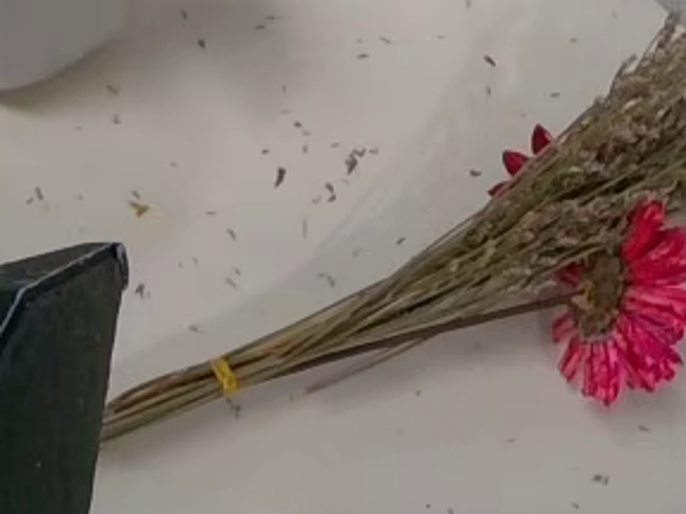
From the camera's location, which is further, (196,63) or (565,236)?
(196,63)

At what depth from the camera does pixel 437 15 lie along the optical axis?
0.340 metres

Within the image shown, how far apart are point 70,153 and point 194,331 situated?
0.065 m

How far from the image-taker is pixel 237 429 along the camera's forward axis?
0.837ft

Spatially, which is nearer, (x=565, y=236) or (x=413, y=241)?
(x=565, y=236)

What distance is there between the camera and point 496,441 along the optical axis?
0.276 m

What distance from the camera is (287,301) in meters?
0.275

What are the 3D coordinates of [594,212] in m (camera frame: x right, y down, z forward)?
(0.068, -0.012, 0.255)

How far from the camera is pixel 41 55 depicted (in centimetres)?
26.0

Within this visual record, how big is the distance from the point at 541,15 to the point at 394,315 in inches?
6.41

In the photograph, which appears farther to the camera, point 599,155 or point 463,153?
point 463,153

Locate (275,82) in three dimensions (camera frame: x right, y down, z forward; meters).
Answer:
(-0.022, -0.057, 0.305)

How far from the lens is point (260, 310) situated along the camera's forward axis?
10.69 inches

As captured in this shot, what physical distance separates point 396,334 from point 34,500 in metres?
0.180

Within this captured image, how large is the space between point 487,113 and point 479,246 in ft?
0.283

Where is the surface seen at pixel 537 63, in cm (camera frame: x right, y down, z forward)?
(7.2, -7.2, 34.5)

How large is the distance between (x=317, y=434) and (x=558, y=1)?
201mm

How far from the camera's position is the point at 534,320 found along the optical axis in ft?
0.972

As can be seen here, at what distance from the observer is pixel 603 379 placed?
25.3 cm

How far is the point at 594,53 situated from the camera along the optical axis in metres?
0.356

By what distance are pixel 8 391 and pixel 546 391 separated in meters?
0.236
